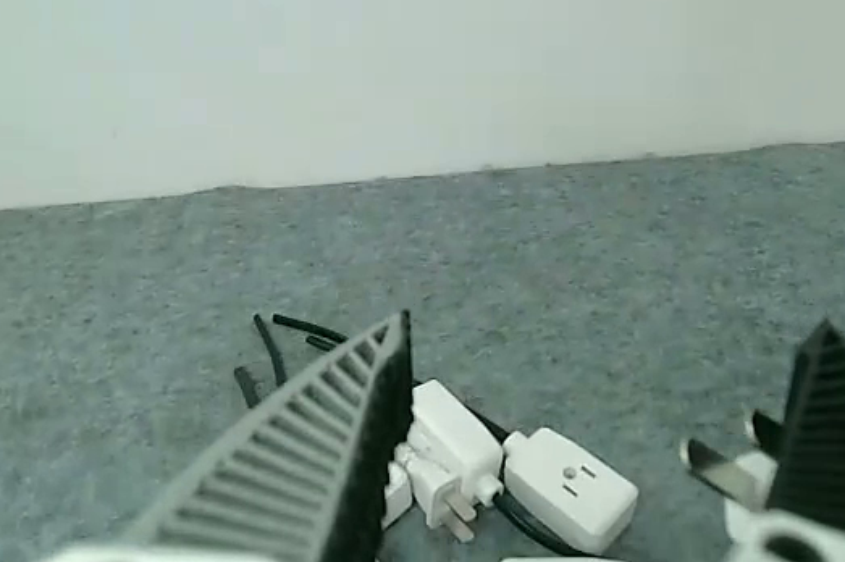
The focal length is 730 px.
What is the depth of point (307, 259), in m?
0.387
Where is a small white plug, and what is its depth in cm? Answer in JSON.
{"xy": [435, 485], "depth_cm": 26.0}
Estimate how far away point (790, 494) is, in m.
0.084
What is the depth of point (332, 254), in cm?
39.0
